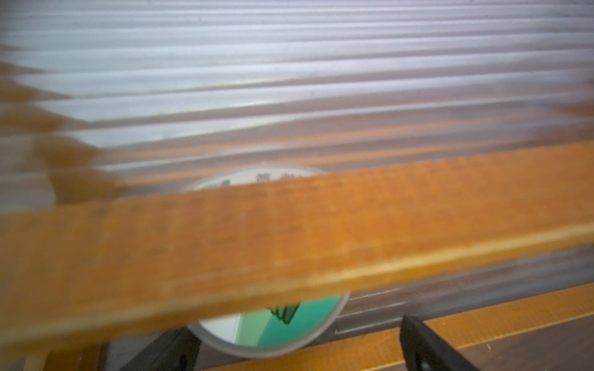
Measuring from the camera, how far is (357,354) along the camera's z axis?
0.145 meters

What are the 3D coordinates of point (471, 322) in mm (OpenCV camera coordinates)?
(132, 86, 157)

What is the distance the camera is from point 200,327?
76mm

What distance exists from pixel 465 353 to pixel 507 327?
0.117 feet

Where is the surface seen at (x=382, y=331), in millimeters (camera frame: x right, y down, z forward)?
(63, 91, 155)

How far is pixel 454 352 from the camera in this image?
2.70 inches

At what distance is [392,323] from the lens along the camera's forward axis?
16.4 cm

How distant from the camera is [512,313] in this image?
0.528 feet

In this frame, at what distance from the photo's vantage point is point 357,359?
144mm

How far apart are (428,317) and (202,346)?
0.571 ft

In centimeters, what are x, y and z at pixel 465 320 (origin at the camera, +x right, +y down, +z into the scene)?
(12.8, 8.5, 15.8)

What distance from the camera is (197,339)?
0.087 meters

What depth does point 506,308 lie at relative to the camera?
164 millimetres

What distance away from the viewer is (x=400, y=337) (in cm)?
9.1
